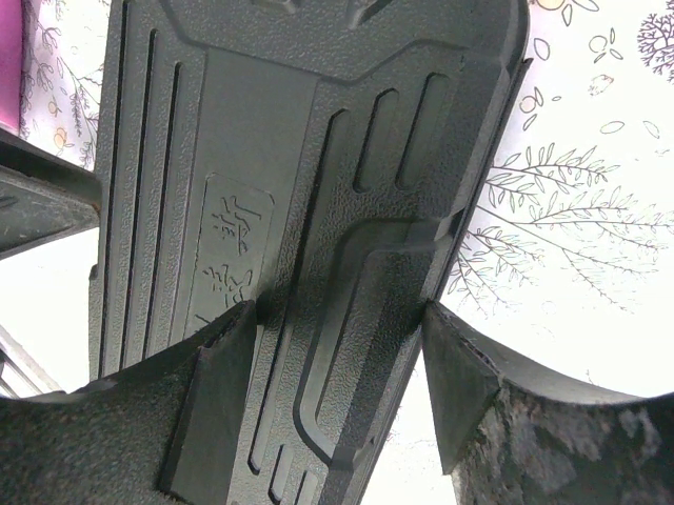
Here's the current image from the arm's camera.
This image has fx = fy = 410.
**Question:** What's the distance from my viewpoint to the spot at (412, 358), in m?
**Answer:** 0.147 m from the camera.

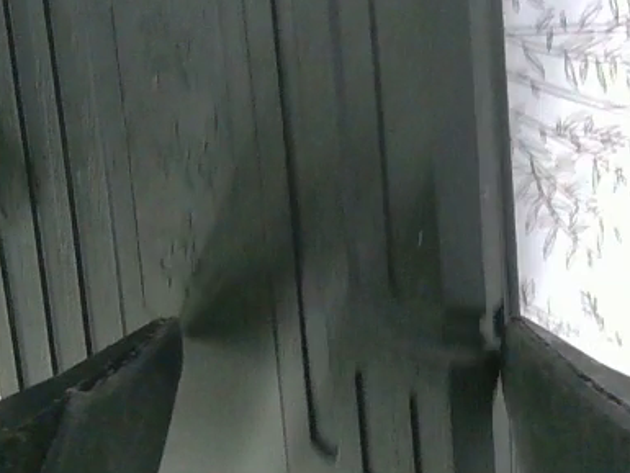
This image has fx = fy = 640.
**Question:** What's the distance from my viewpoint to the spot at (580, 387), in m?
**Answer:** 0.097 m from the camera.

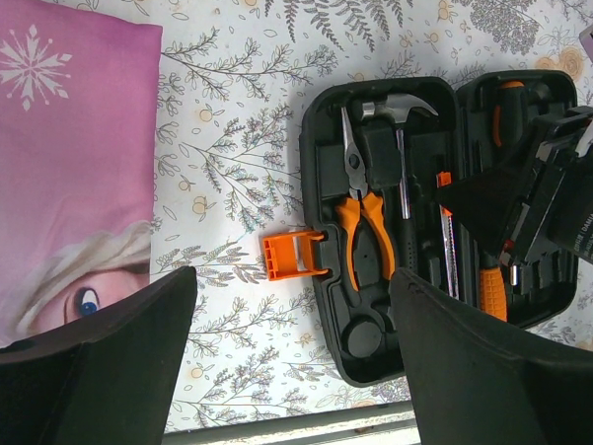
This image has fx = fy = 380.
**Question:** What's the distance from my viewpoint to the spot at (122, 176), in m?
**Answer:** 0.243 m from the camera.

